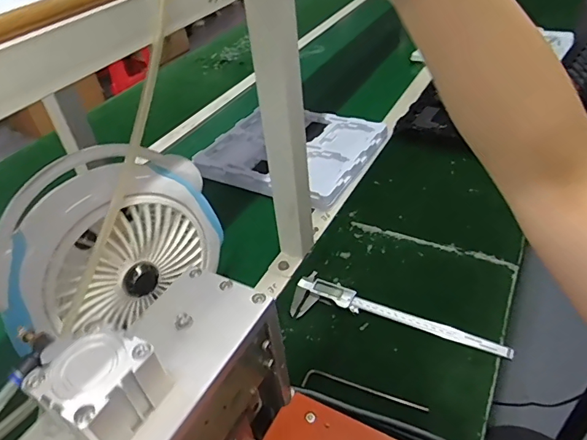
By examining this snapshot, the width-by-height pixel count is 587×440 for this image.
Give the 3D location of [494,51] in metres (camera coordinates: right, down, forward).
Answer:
(0.122, -0.102, 0.268)

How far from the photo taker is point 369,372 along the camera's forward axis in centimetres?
53.8

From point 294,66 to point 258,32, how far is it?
5.3 cm

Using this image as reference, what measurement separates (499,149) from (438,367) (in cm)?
32.8

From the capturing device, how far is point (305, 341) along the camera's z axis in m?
0.582

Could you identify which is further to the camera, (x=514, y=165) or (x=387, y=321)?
(x=387, y=321)

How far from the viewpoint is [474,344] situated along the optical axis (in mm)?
547

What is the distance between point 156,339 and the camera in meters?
0.308

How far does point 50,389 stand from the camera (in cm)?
24.2

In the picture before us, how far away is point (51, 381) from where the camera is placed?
0.806 feet

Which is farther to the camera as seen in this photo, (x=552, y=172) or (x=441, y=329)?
(x=441, y=329)

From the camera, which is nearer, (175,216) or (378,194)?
(175,216)

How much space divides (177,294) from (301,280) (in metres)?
0.326

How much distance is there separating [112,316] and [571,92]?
471 mm

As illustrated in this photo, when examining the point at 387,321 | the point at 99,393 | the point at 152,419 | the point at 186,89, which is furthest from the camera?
the point at 186,89

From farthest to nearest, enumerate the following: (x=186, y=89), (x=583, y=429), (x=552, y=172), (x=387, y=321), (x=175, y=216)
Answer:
(x=186, y=89)
(x=583, y=429)
(x=387, y=321)
(x=175, y=216)
(x=552, y=172)

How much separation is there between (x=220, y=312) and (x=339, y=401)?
248 millimetres

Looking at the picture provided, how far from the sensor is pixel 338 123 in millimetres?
955

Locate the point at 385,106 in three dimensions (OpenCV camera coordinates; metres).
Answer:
(0.191, -0.234, 0.920)

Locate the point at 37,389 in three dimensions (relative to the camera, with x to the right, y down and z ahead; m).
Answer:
(-0.136, 0.090, 0.243)

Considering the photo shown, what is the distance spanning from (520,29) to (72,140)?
2.462ft

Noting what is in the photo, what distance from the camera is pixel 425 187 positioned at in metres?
0.804

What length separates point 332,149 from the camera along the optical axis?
2.884 ft
